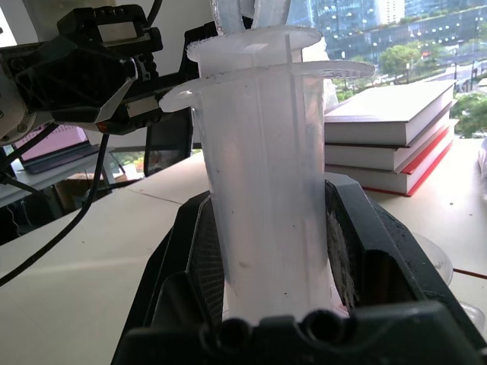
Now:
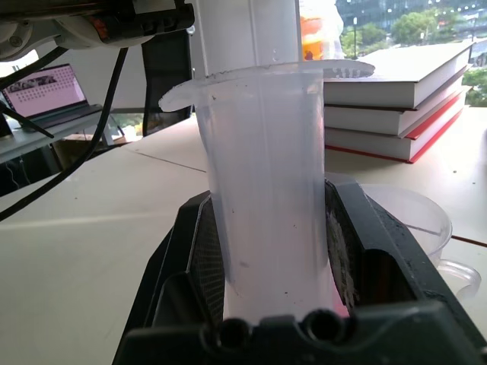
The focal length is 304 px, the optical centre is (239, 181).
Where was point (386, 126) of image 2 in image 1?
[382, 162]
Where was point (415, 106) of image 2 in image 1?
[407, 144]
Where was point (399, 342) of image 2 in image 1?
on the gripper
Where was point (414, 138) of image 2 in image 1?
[409, 173]
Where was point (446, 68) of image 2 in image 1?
[433, 105]
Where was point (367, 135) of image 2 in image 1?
[365, 171]
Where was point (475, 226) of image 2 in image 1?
[476, 260]
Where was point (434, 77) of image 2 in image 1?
[423, 114]
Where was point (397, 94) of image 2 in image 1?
[390, 133]
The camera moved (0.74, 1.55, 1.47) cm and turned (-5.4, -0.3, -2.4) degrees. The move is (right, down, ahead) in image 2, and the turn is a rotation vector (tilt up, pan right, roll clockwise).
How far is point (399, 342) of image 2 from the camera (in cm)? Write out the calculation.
In image 1: it moves with the camera, so can't triangulate
Depth by eye: about 5.0 cm
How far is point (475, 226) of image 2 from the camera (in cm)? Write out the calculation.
In image 1: (476, 260)
Lens distortion: small
Corrected for the turn = (476, 260) rotated by (5.4, 0.3, 2.4) degrees = (471, 240)
Parallax in y = 240 - 226 = 14 px
Pixels from centre = 240 - 181 = 59 px
Depth = (focal length * move down - pixels from centre * move ahead) / parallax = (304 * 1.55 - 59 * 1.47) / 14 = (471.2 - 86.73) / 14 = 384.47 / 14 = 27.5 cm
